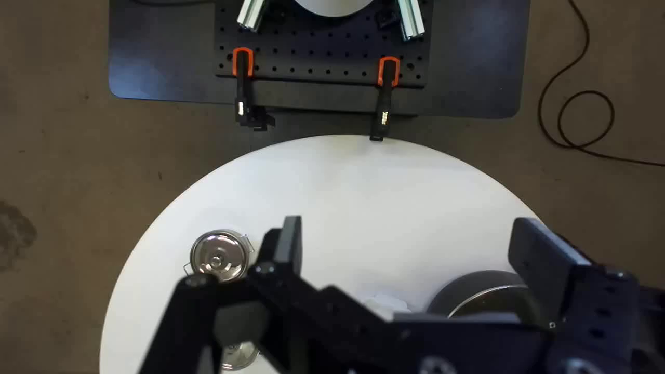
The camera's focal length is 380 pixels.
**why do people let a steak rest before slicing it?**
resting helps the meat hold on to its juices so less runs out when you cut it.

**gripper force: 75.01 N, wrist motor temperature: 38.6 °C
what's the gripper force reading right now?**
75.01 N

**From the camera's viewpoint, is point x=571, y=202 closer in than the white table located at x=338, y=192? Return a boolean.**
False

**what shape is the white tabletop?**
it's round.

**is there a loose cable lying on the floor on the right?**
yes, a dark cable is curled on the floor there.

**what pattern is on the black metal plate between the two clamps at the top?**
a grid of small holes

